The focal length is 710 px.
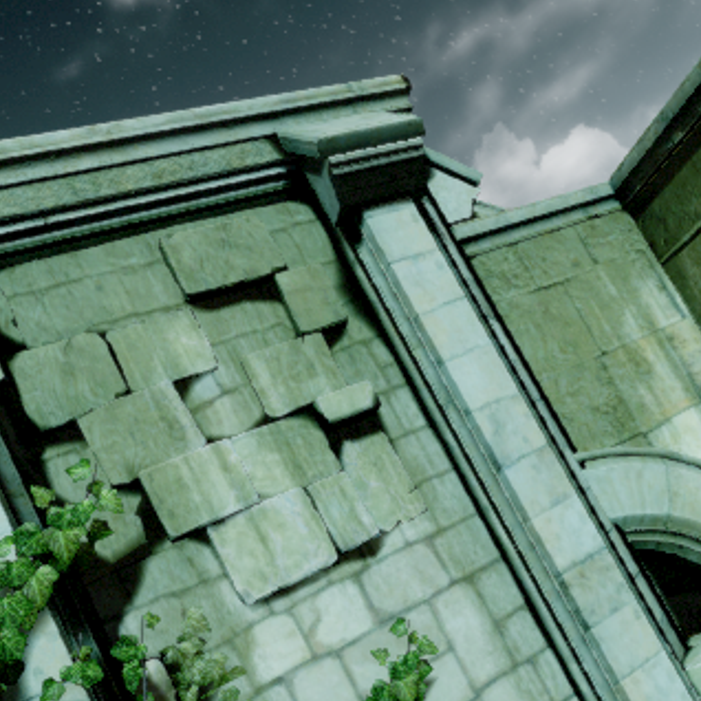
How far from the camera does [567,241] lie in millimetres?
7162

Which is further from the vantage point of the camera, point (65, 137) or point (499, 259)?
point (499, 259)

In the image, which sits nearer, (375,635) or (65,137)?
(375,635)

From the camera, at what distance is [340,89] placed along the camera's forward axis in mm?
6596

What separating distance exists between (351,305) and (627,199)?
3.42 m

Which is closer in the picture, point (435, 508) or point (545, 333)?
point (435, 508)

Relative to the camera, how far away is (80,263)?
19.1 feet

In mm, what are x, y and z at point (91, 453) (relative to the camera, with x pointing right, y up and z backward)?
(-1707, -737, -5198)

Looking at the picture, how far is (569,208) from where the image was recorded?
7242 mm

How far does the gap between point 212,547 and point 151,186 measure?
2778 mm

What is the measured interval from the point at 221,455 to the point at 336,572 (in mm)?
1163

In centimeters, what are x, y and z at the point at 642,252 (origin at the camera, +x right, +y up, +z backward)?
(313, 105, -730)

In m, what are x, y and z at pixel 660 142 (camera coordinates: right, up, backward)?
(3.02, 2.01, -6.74)

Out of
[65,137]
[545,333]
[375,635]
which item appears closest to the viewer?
[375,635]

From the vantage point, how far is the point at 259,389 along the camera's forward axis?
216 inches

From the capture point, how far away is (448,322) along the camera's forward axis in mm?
5678

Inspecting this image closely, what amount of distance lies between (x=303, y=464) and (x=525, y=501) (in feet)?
5.55

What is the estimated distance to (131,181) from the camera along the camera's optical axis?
5933 millimetres

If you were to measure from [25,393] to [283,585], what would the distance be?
6.99 ft

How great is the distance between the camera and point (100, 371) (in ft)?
17.7

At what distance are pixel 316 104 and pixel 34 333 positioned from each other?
291 cm

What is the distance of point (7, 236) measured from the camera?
18.7 ft

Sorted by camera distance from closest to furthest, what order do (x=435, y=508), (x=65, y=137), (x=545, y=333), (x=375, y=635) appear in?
(x=375, y=635), (x=435, y=508), (x=65, y=137), (x=545, y=333)
